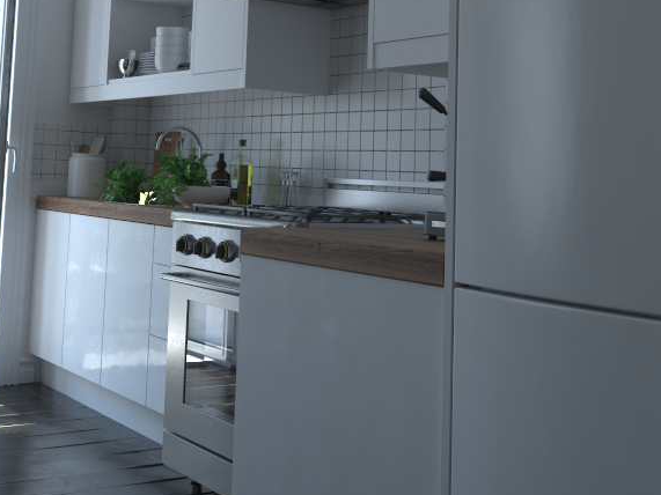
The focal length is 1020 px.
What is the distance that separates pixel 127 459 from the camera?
3.75 metres

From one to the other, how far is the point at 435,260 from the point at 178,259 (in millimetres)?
1428

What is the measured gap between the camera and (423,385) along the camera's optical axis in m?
2.26

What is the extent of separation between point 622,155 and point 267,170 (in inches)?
97.9

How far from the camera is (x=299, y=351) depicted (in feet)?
8.55

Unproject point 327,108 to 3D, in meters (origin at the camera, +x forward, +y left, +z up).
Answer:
(3.86, 0.01, 0.52)

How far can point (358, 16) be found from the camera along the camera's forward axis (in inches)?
146

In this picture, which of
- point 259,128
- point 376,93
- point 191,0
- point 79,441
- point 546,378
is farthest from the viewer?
point 191,0

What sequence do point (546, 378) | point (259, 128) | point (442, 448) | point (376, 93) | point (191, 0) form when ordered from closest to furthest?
point (546, 378), point (442, 448), point (376, 93), point (259, 128), point (191, 0)

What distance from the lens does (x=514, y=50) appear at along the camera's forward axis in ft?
6.54

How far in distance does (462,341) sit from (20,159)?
3.16 m

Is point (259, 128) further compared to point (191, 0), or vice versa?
point (191, 0)

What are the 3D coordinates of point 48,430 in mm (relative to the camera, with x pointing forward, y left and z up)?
(4065, 1098, -706)

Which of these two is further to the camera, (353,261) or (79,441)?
(79,441)

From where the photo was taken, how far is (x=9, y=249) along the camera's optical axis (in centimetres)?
474

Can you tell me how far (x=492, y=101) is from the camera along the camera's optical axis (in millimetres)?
2051

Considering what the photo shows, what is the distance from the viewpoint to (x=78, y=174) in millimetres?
4756

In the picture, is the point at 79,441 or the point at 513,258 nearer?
the point at 513,258

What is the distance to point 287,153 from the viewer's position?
4070mm

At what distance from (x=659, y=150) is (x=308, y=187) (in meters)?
2.29

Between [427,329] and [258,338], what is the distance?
640mm

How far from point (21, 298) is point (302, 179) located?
1649mm

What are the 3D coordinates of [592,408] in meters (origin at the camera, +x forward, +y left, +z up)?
(1.89, -0.44, -0.27)
